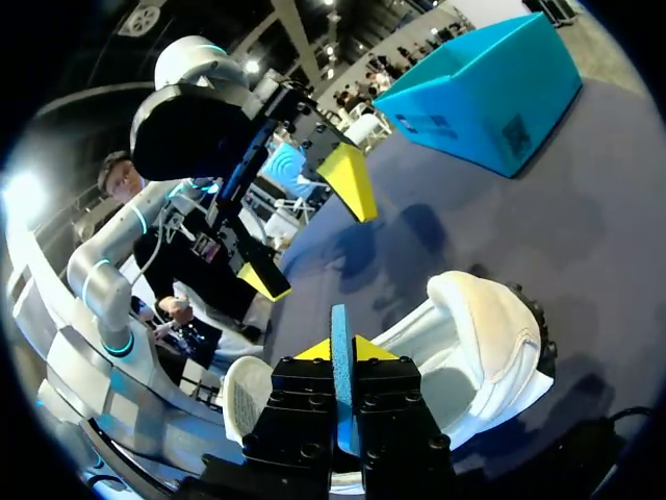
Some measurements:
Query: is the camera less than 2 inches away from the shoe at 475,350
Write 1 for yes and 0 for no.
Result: 0
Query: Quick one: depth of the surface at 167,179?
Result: Roughly 4.3 inches.
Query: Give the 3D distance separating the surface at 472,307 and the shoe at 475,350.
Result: Roughly 0.6 inches.
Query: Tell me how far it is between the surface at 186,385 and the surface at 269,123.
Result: Roughly 113.4 inches.
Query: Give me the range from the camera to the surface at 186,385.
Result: Roughly 66.5 inches.
